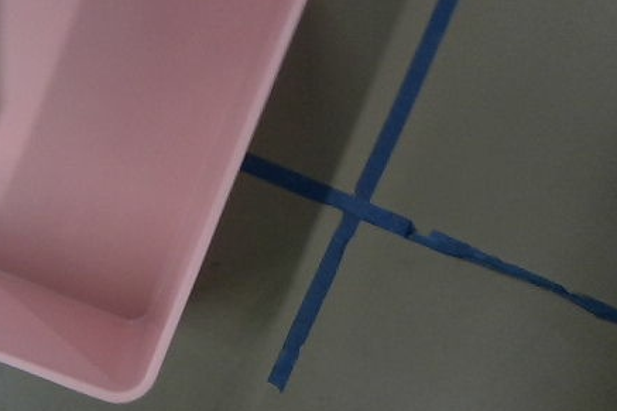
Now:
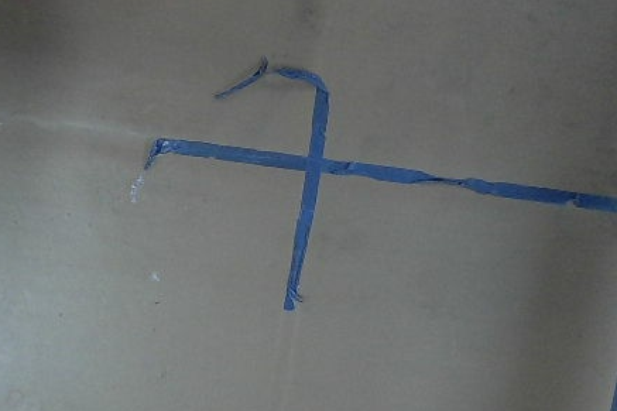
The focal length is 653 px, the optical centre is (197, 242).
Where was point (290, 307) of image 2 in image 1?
out of view
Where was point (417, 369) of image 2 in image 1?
out of view
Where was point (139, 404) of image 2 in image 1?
out of view
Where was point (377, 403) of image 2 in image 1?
out of view
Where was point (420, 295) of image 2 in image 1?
out of view
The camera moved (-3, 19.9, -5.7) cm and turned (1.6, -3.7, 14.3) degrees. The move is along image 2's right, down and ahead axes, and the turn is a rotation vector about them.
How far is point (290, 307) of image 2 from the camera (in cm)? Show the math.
Match in image 1: out of view, so can't triangulate
Depth by eye ≈ 45.6 cm
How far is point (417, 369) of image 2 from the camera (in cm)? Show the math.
Match in image 1: out of view, so can't triangulate
Depth by eye ≈ 45.9 cm
